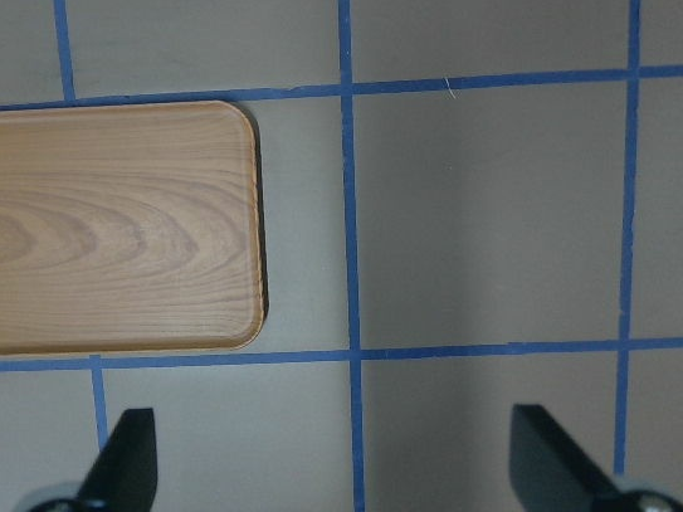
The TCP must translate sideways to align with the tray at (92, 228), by 18.9 centimeters left.
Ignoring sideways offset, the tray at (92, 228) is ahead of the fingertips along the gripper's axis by 37.1 centimeters.
